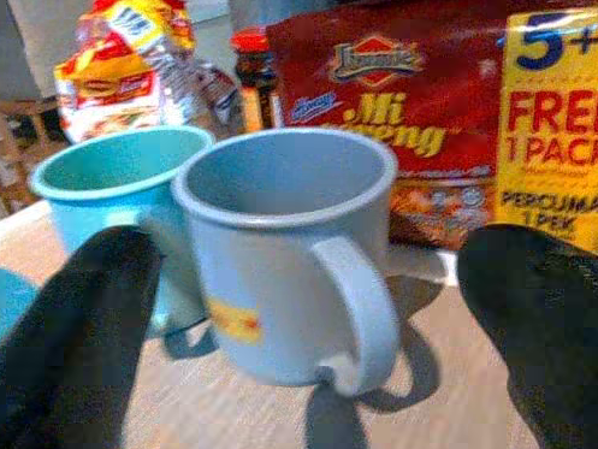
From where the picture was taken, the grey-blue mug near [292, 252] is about 6.0 in away.
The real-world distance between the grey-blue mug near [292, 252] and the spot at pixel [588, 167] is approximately 5.4 in.
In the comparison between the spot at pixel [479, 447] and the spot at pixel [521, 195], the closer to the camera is the spot at pixel [479, 447].
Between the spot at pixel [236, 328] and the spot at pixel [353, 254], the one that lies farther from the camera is the spot at pixel [236, 328].
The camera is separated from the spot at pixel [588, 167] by 8.1 in.
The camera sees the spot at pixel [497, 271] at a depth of 3.5 in.
